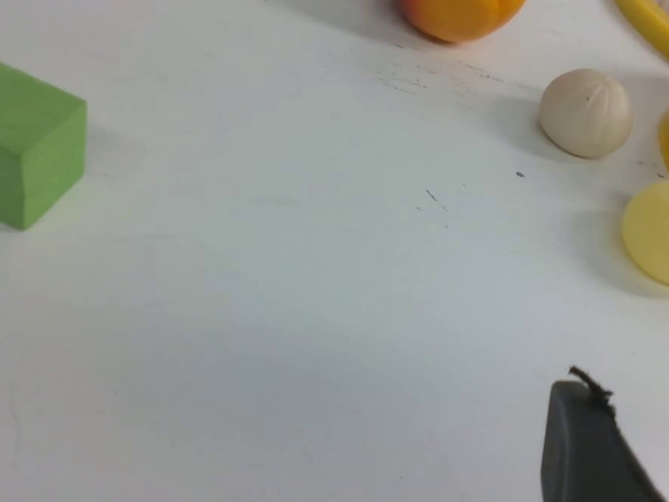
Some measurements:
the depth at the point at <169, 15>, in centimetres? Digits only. 34.2
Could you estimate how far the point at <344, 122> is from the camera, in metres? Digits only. 0.328
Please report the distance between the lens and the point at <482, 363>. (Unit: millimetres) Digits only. 255
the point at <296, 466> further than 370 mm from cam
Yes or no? No
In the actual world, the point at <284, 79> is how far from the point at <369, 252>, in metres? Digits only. 0.110
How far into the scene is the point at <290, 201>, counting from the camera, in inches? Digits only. 11.1
